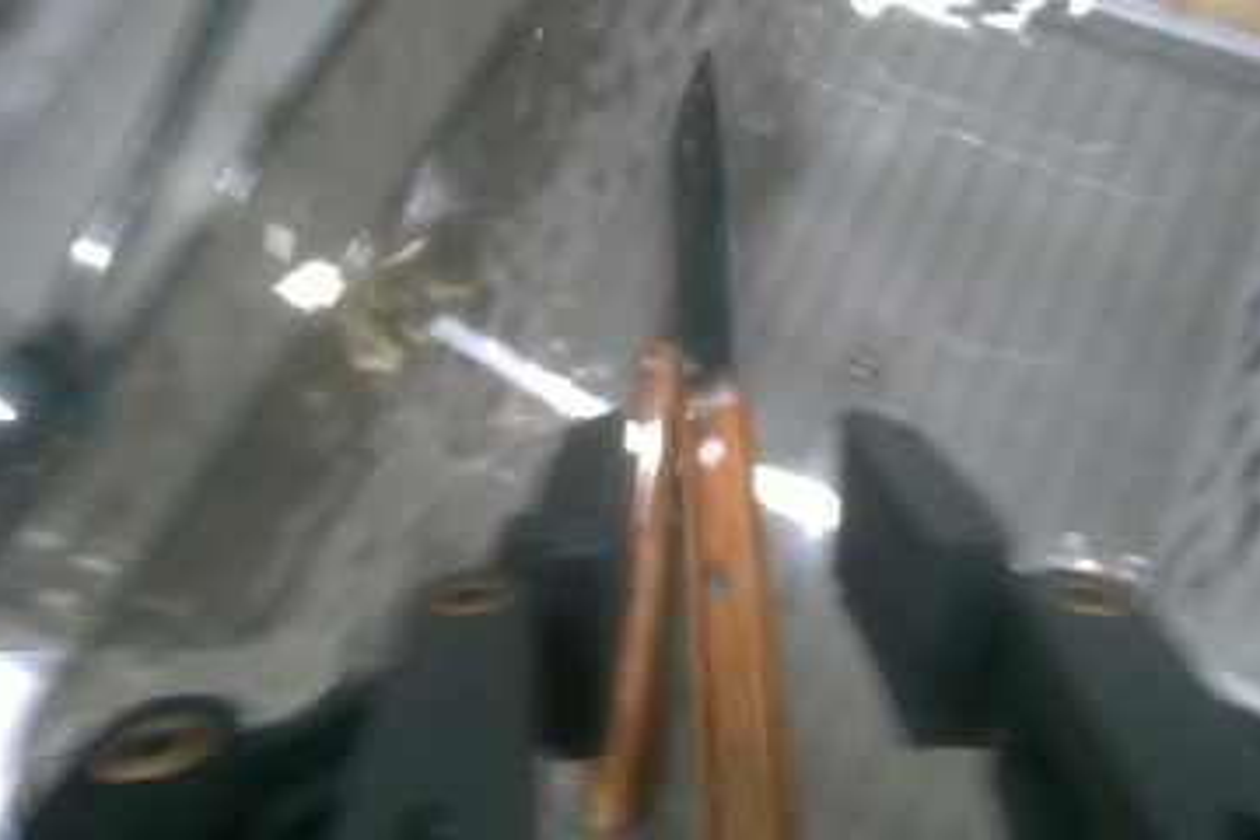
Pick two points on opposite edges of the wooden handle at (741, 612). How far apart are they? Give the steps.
Real span ≈ 1.1 cm
Opposite edges: (691, 617), (772, 609)
Span in pixels = √((772 - 691)² + (617 - 609)²) = 81 px
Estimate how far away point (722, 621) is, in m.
0.097
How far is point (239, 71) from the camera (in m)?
0.221
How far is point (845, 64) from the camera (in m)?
0.211
